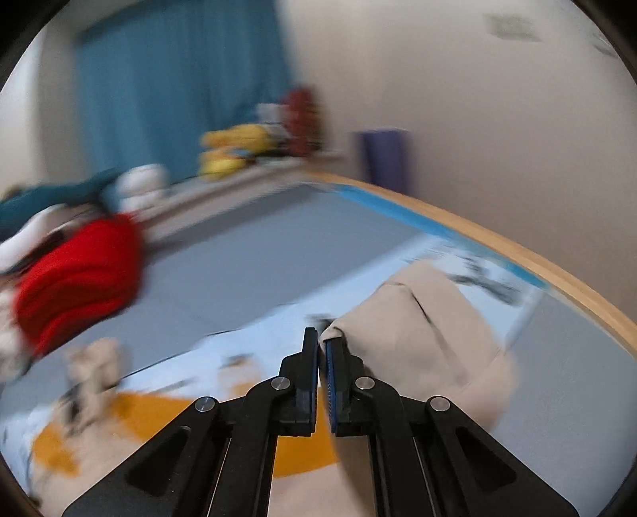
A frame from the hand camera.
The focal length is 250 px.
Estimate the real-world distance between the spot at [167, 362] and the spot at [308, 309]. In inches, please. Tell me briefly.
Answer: About 12.3 inches apart.
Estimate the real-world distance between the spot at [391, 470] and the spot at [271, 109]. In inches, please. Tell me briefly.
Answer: About 67.0 inches apart.
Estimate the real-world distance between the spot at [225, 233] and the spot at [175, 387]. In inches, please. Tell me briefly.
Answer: About 24.6 inches apart.
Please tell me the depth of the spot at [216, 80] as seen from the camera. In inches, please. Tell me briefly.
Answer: Depth: 46.5 inches.
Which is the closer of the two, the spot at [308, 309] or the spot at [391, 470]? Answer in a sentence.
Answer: I'd say the spot at [391, 470].
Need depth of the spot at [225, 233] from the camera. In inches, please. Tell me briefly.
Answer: Maybe 33.7 inches.
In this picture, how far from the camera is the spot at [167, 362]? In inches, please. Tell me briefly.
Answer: 15.5 inches or so.
